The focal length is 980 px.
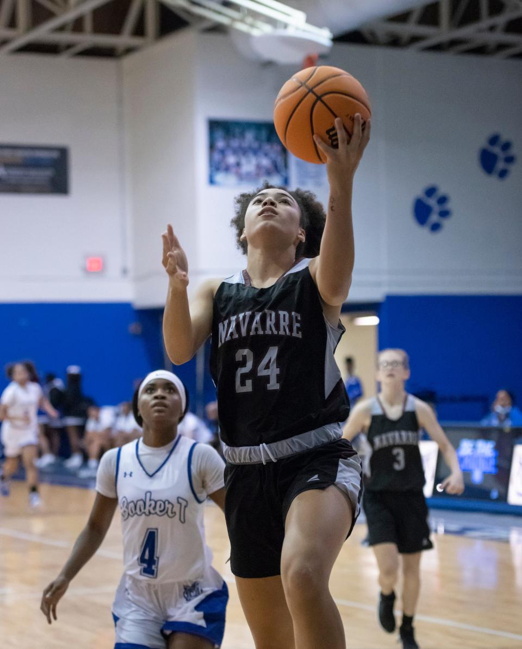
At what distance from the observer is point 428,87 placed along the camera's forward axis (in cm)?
1880

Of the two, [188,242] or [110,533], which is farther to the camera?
[188,242]

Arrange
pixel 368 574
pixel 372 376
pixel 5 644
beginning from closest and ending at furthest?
1. pixel 5 644
2. pixel 368 574
3. pixel 372 376

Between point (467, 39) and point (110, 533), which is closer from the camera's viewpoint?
point (110, 533)

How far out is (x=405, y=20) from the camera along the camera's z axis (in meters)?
18.3

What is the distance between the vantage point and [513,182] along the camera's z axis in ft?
63.8

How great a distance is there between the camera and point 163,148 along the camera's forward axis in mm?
18109

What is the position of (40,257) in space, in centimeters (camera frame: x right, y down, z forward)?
(-421, -129, 1869)

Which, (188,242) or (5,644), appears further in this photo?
(188,242)

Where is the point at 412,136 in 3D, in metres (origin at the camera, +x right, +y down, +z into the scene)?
(2.90, -3.59, 18.67)

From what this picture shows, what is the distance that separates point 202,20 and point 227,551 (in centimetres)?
1085

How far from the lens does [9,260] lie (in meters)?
18.5

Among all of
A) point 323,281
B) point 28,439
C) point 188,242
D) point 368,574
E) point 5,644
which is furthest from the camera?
point 188,242

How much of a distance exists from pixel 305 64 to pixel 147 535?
12.9m

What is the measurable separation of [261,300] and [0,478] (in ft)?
41.9

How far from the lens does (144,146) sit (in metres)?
18.7

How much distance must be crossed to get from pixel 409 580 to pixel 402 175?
43.9ft

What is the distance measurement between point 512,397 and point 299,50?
19.9ft

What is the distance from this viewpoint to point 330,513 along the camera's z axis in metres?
2.87

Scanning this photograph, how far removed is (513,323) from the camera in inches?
762

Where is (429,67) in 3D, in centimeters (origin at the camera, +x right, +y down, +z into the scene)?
(324, -495, 1881)

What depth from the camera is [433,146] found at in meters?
18.8

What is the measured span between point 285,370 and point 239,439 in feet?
0.93
